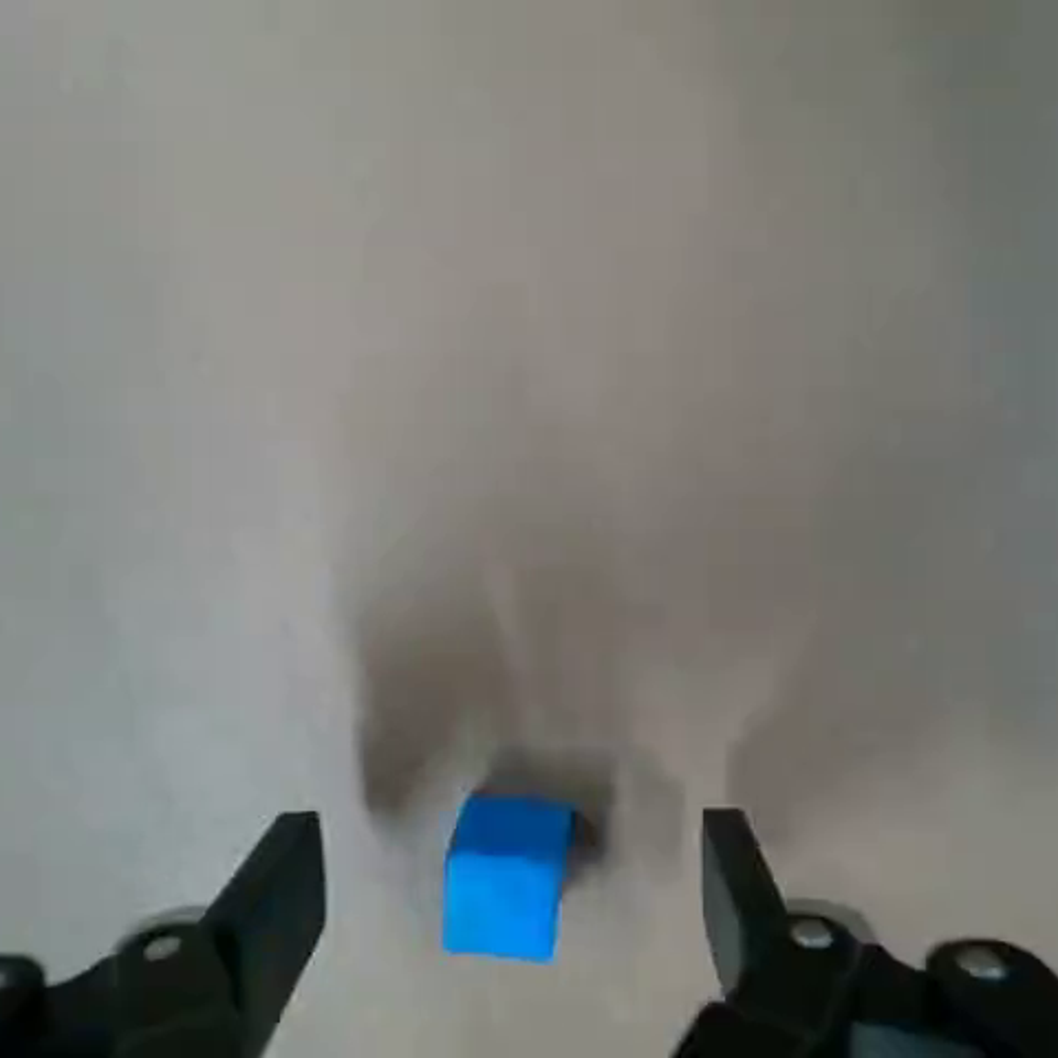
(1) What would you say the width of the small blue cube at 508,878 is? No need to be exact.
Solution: 20 mm.
